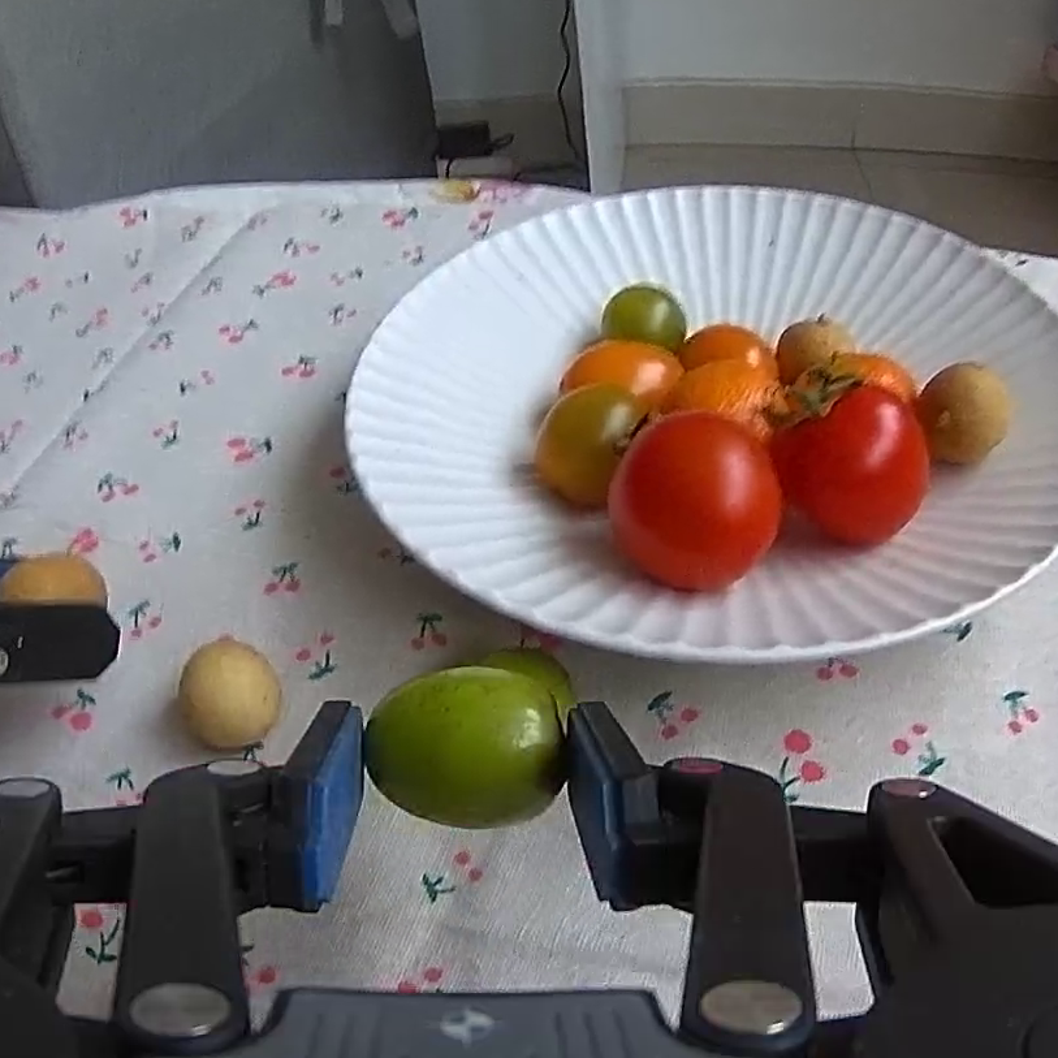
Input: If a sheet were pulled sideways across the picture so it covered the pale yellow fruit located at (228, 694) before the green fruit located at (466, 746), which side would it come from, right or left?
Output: left
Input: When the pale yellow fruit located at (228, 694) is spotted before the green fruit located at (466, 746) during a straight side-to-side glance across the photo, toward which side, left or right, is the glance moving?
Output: right
